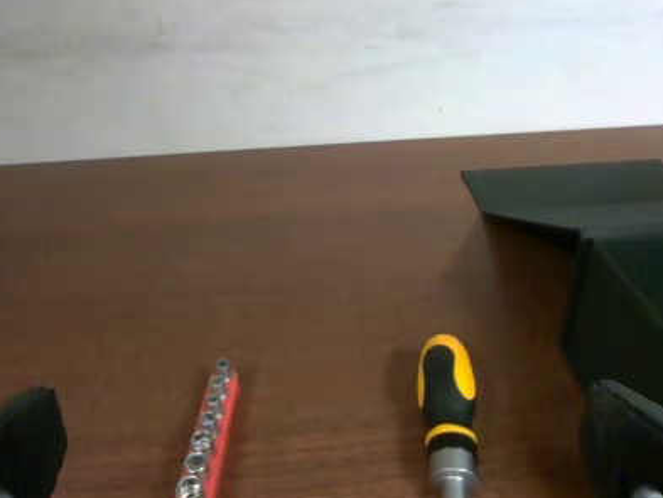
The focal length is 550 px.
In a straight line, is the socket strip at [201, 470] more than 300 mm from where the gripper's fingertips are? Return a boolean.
False
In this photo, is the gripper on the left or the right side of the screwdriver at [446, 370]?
Left
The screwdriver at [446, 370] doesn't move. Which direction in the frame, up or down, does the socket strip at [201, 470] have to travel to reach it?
Up
